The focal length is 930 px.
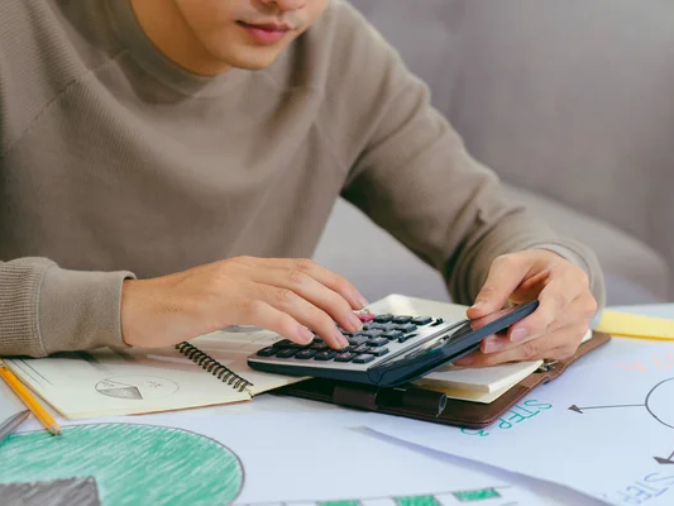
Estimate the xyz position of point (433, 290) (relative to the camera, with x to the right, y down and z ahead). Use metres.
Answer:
(0.17, 0.07, 1.65)

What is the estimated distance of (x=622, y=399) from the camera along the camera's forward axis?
27.8 inches

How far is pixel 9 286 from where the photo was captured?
2.44 feet

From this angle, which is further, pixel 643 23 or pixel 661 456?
pixel 643 23

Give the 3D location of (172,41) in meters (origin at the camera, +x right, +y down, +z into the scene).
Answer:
(-0.17, -0.22, 0.98)

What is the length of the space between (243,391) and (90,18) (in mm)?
489

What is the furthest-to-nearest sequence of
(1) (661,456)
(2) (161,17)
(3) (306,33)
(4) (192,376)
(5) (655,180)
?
(5) (655,180) > (3) (306,33) > (2) (161,17) > (4) (192,376) > (1) (661,456)

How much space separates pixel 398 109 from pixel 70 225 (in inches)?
17.8

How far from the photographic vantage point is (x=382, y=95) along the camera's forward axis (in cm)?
121

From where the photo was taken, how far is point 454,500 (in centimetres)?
52

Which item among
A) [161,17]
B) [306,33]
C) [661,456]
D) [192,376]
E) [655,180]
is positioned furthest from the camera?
[655,180]

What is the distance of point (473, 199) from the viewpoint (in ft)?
3.78

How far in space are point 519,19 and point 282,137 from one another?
993mm

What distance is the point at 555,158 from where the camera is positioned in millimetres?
1863

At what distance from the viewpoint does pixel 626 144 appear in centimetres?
175

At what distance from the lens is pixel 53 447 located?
0.57 m

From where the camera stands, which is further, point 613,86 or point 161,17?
point 613,86

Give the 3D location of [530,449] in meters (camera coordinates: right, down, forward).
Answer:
(0.12, 0.13, 0.60)

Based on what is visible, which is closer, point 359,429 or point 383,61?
point 359,429

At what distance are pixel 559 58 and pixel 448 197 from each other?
0.82 m

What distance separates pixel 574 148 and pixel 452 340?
4.11 ft

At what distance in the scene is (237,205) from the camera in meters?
1.09

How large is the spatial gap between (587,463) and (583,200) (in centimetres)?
131
